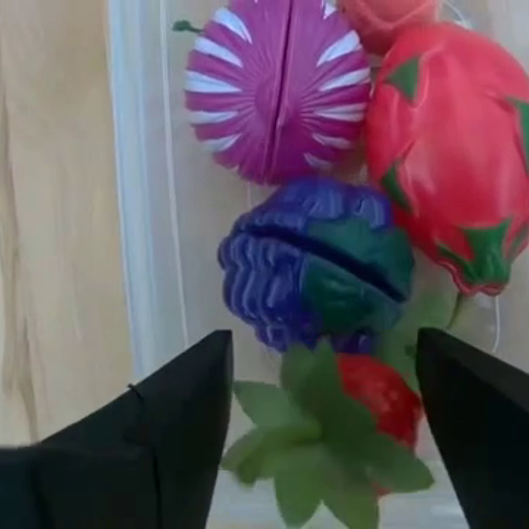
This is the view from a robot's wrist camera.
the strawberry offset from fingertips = right: 0.9 cm, down: 0.4 cm, back: 1.5 cm
